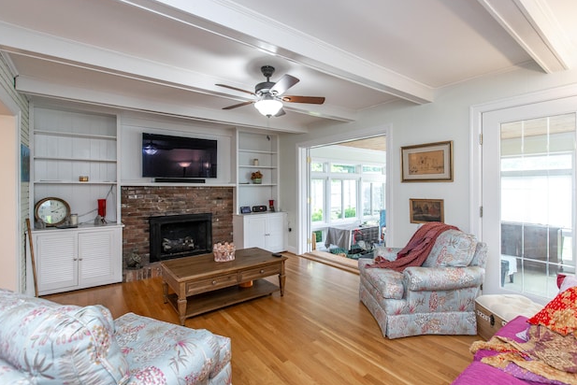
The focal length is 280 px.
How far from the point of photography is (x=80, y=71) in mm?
2865

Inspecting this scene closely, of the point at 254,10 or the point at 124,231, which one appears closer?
the point at 254,10

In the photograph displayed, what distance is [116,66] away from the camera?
2.49m

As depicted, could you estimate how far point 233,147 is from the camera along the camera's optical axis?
212 inches

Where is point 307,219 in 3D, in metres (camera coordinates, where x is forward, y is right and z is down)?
(5.61, 0.37, 0.53)

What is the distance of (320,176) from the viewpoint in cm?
692

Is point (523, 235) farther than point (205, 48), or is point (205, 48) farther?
point (523, 235)

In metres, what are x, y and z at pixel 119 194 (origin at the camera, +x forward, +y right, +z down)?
(4.15, -2.48, 0.03)

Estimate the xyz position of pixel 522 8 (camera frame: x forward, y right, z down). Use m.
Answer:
(1.66, 1.37, -1.08)

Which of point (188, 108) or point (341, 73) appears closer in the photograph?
point (341, 73)

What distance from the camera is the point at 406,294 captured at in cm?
252

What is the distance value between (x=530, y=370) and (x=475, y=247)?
5.07 ft

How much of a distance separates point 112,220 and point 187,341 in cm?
365

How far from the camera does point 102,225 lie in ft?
12.9

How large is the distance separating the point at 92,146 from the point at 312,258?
158 inches

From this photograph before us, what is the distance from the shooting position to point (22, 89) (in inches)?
118

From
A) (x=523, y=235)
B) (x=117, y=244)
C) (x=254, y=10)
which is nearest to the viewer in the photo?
(x=254, y=10)

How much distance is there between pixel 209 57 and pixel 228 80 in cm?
54

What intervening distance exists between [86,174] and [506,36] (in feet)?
17.0

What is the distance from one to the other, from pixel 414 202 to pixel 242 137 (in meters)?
3.48

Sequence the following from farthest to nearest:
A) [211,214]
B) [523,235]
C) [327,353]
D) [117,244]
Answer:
[211,214] → [117,244] → [523,235] → [327,353]

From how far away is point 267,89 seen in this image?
106 inches

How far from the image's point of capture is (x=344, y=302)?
3310 millimetres
